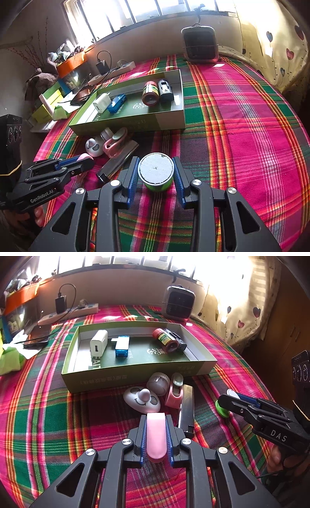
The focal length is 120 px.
Find which of the panda at pixel (x=142, y=401) and the spot at (x=242, y=421) lies farther from the camera.
Answer:
spot at (x=242, y=421)
Estimate the distance that separates the spot at (x=62, y=319) and the panda at pixel (x=142, y=401). Answer in centimeters. Leave out the unit.
Answer:
44.2
how far between the spot at (x=161, y=408) and the spot at (x=242, y=421)
Answer in centimeters. Leave out the unit.
Answer:
15.0
